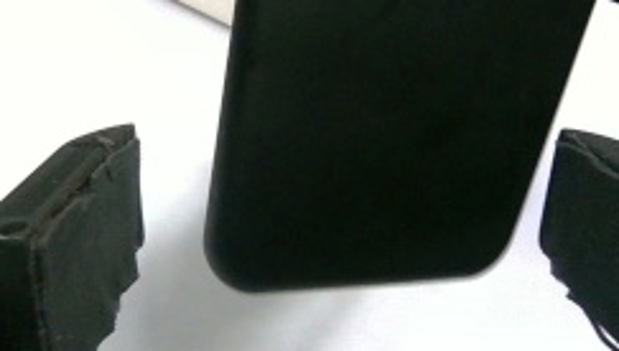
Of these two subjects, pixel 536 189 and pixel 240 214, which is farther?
pixel 536 189

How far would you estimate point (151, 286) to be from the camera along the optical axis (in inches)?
9.30

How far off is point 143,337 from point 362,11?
18.2 centimetres

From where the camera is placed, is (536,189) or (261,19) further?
(536,189)

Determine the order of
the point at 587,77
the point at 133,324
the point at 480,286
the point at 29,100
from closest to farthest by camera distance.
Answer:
the point at 133,324 < the point at 480,286 < the point at 29,100 < the point at 587,77

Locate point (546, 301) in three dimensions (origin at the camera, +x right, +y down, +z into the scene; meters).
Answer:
(0.107, 0.057, 0.257)

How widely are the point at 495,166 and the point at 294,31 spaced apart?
0.125 feet

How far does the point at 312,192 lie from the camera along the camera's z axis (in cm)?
8.5

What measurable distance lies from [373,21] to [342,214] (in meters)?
0.03

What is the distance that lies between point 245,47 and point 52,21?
31.4 centimetres

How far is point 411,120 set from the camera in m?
0.09

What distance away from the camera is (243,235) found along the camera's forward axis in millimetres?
84

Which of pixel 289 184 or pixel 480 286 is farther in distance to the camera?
pixel 480 286

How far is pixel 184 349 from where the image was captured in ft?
0.72

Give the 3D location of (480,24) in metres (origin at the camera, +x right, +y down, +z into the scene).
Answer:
(0.026, -0.023, 0.085)

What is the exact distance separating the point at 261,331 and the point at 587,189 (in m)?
0.17

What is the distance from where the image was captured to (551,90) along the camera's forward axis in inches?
3.50

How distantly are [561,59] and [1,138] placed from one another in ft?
0.89

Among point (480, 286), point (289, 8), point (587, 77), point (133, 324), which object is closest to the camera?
point (289, 8)

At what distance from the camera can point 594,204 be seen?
81 mm

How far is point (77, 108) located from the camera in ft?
0.97

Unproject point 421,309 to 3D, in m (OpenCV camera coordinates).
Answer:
(0.049, 0.058, 0.246)

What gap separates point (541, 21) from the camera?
0.09 meters
